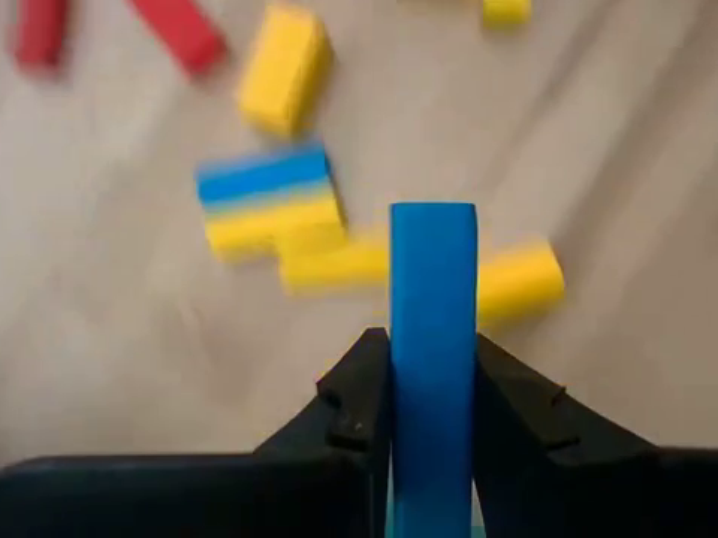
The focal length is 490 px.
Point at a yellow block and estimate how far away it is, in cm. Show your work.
Position in the image: (287, 67)
Edges: (252, 59), (320, 82)
Apparent span = √((320 - 252)² + (82 - 59)²) = 72 px
True span ≈ 3.8 cm
Distance from the camera = focal length · true span / apparent span = 490 · 3.8 / 72 = 25.9 cm
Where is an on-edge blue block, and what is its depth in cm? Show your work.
Position in the image: (434, 226)
Edges: (394, 370), (473, 370)
Apparent span = 473 - 394 = 79 px
True span ≈ 1.4 cm
Distance from the camera = focal length · true span / apparent span = 490 · 1.4 / 79 = 8.7 cm
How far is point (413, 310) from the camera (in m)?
0.08
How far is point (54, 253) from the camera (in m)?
0.30
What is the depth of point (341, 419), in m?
0.07
